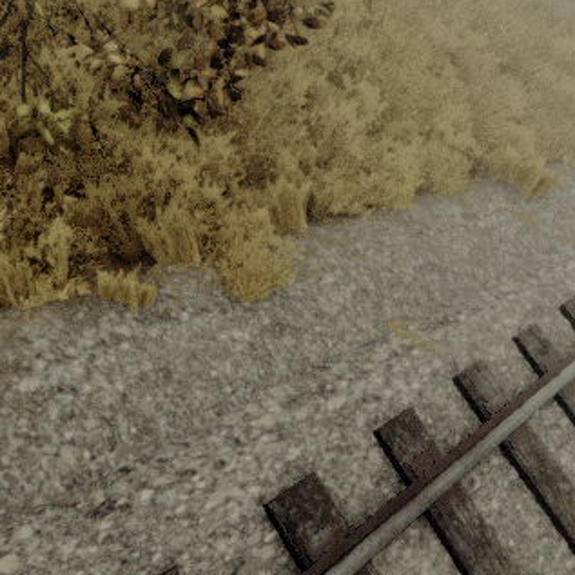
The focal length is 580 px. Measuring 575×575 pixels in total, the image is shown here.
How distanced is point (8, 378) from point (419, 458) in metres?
2.60

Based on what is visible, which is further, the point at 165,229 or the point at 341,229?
the point at 341,229

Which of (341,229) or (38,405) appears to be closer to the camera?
(38,405)

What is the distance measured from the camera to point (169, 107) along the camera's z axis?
192 inches

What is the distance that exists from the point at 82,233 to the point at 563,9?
11.5 metres

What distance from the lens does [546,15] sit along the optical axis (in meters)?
12.6

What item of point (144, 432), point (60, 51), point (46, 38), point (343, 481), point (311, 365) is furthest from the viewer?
point (46, 38)

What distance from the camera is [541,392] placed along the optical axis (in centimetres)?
465

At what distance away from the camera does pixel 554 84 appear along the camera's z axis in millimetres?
10061

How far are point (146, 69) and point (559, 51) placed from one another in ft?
29.7

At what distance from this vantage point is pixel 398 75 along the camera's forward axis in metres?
6.88

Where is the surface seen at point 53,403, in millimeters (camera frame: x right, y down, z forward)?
(-1243, 619, 2915)

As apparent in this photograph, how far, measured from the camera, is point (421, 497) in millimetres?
3412

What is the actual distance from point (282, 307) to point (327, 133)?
2.48 metres

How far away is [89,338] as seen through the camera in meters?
3.28

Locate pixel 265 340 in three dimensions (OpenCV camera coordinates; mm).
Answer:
(-162, 376, 3946)

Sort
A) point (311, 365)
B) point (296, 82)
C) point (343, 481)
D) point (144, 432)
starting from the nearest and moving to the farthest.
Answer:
point (144, 432), point (343, 481), point (311, 365), point (296, 82)

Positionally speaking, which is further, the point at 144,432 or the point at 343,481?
the point at 343,481

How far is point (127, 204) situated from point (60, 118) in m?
0.72

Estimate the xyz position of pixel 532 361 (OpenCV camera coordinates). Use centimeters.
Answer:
(208, 67, 519)

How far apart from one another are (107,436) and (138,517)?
0.49 metres

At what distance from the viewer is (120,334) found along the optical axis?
11.1 feet

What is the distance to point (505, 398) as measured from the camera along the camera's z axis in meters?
4.65
